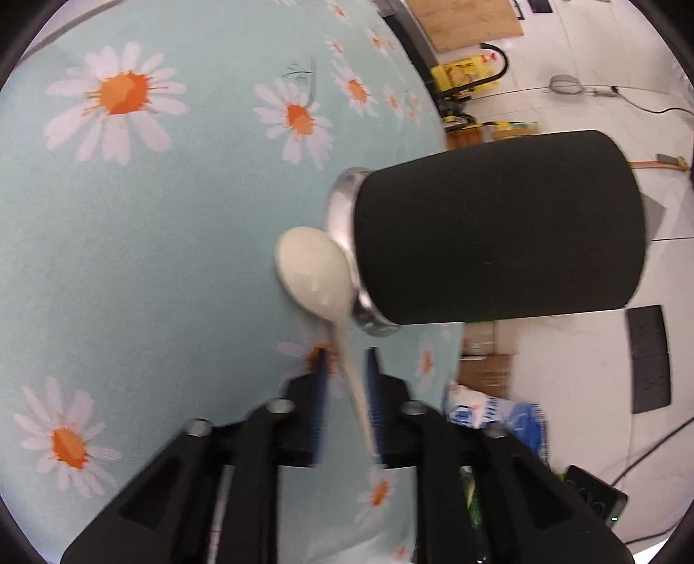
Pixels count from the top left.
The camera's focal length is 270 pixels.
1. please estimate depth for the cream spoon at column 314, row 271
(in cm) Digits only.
11.9
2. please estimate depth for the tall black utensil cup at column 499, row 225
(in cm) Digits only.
10.1
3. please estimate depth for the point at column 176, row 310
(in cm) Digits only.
7.2
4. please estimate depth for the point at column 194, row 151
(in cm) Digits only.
7.7
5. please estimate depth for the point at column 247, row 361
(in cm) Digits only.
9.3
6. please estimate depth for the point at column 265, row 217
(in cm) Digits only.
10.6
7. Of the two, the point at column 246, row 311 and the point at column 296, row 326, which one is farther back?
point at column 296, row 326
